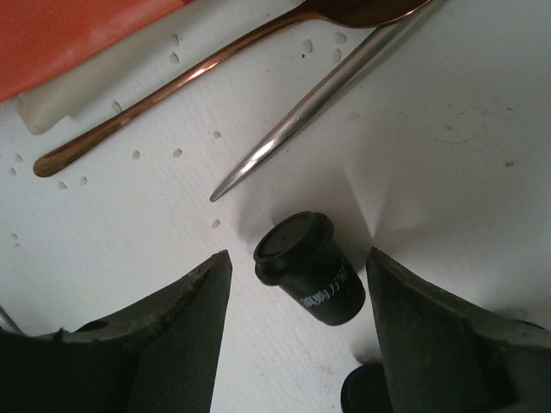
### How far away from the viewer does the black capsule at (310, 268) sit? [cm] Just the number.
12.7

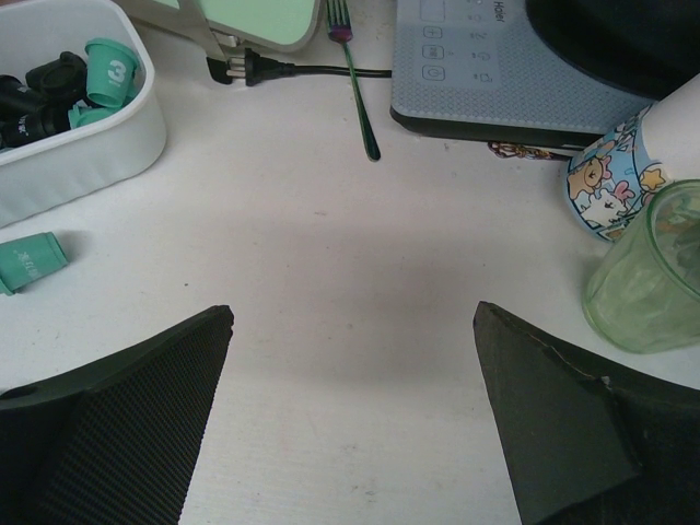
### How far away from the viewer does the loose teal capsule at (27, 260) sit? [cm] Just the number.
26.9

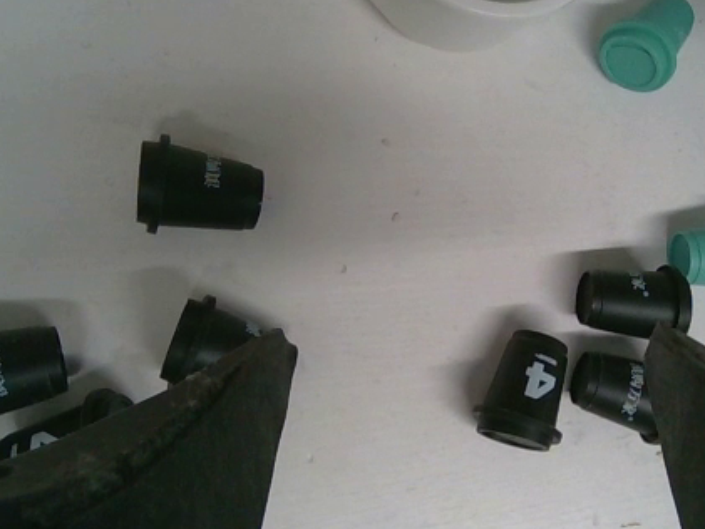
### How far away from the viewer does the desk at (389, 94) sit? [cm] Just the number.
28.3

